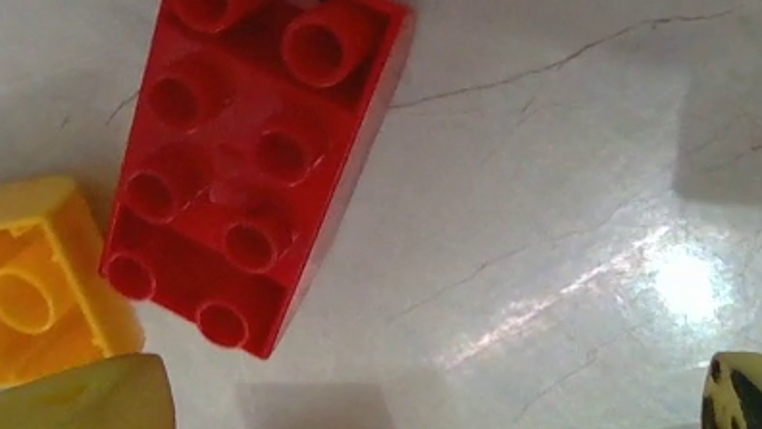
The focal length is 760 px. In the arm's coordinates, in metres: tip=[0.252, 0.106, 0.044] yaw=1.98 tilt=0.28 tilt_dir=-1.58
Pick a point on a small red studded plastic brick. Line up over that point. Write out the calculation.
Small red studded plastic brick: at (276, 56)
Going straight down, the gripper lands at: (488, 250)
Gap right in the image: about -0.026 m
Gap up in the image: about 0.038 m
Image right, in the arm's axes = (cos(yaw), sin(yaw)) = (cos(1.98), sin(1.98)) = (-0.398, 0.917)
Image up, in the arm's axes = (-sin(yaw), cos(yaw)) = (-0.917, -0.398)
Move = gap right * image right + gap up * image up = -0.026 * (-0.398, 0.917) + 0.038 * (-0.917, -0.398) = (-0.024, -0.039) m
New position = tip + move = (0.252, 0.106) + (-0.024, -0.039) = (0.228, 0.067) m
Length of the move = sqrt((-0.024)^2 + (-0.039)^2) = 0.046 m
Lined up to begin with (within 0.02 m)? 0.046 >= 0.02, so no
